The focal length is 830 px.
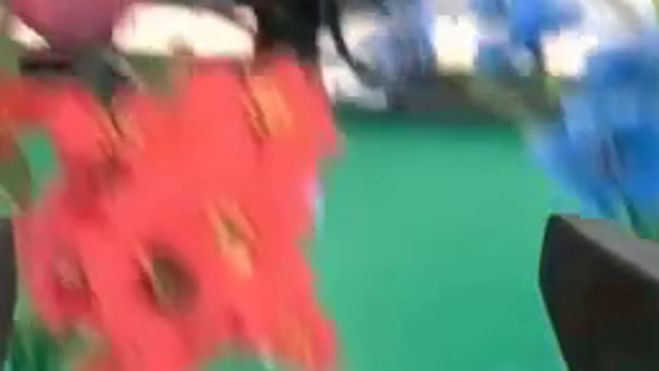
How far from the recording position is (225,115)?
179 millimetres

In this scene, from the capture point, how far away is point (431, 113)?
729mm

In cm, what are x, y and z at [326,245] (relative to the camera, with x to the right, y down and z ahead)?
(-0.4, 4.0, 57.6)

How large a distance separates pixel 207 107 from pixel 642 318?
0.11 metres

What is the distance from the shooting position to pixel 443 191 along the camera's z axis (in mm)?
644

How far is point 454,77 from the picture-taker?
769 mm

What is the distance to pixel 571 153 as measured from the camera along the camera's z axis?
0.21 meters

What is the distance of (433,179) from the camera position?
2.143ft

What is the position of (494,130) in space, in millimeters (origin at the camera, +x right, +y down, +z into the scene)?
(135, -48, 722)

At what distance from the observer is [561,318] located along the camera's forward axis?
110 mm

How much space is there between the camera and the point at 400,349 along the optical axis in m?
0.51

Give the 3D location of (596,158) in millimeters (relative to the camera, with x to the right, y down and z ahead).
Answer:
(63, -7, 211)

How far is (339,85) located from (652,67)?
50.3 centimetres

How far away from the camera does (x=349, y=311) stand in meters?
0.53
